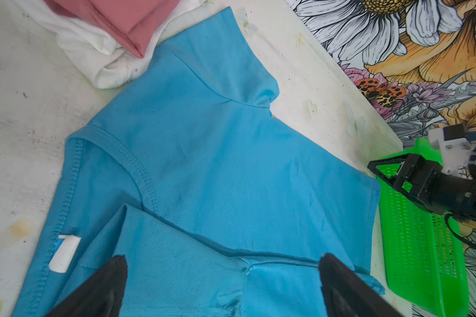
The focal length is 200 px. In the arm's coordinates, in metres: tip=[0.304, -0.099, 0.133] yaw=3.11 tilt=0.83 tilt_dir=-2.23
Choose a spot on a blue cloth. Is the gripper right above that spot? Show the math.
Blue cloth: pixel (194, 186)
Spot straight below the gripper: (159, 229)
Offset right in the picture ≈ 0.041 m
Offset up in the picture ≈ 0.039 m
Picture right, in the arm's axes = (cos(yaw), sin(yaw)) = (cos(3.11), sin(3.11)) = (-1.000, 0.032)
Picture up, in the arm's axes = (-sin(yaw), cos(yaw)) = (-0.032, -1.000)
Move = offset right × picture right + offset up × picture up = 0.041 × (-1.000, 0.032) + 0.039 × (-0.032, -1.000) = (-0.042, -0.038) m
New position = tip + move = (0.304, -0.099) + (-0.042, -0.038) = (0.262, -0.137) m
Distance to move = √((-0.042)² + (-0.038)²) = 0.057 m
Lined up (within 0.02 m)? 0.057 ≥ 0.02, so no
